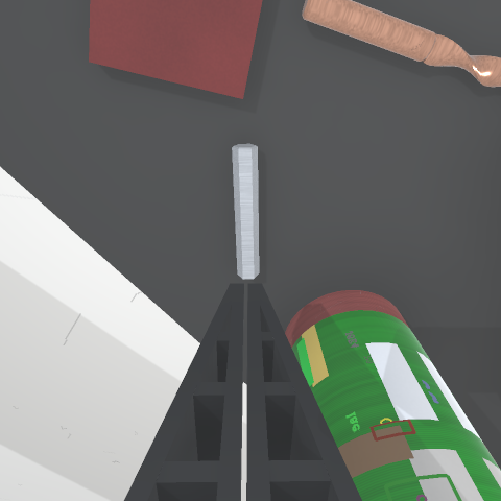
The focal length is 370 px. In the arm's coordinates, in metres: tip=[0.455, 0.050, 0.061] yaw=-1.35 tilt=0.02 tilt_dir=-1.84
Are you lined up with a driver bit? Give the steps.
Driver bit: at (246, 209)
Spot straight below the gripper: (244, 254)
Offset right in the image ≈ 0.001 m
Offset up in the image ≈ 0.018 m
Image right, in the arm's axes = (cos(yaw), sin(yaw)) = (cos(-1.35), sin(-1.35)) = (0.219, -0.976)
Image up, in the arm's axes = (-sin(yaw), cos(yaw)) = (0.976, 0.219)
Move = offset right · image right + offset up · image up = 0.001 · (0.219, -0.976) + 0.018 · (0.976, 0.219) = (0.018, 0.003) m
New position = tip + move = (0.455, 0.050) + (0.018, 0.003) = (0.473, 0.053) m
Length of the move = √(0.018² + 0.003²) = 0.018 m
Lined up (within 0.02 m)? 0.018 < 0.02, so yes
